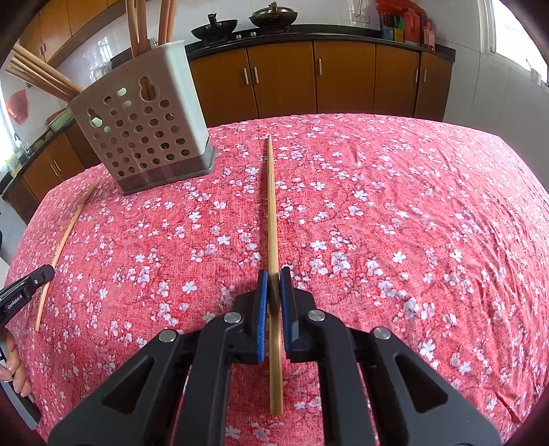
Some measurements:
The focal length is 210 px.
the holder @ (144, 130) depth (millimetres) = 163
pixel (224, 189) z-depth (millimetres) = 194
pixel (411, 180) camera range (millimetres) = 177
pixel (105, 249)-pixel (184, 347) closer to camera = pixel (184, 347)
farther of pixel (309, 196) and pixel (278, 270) = pixel (309, 196)
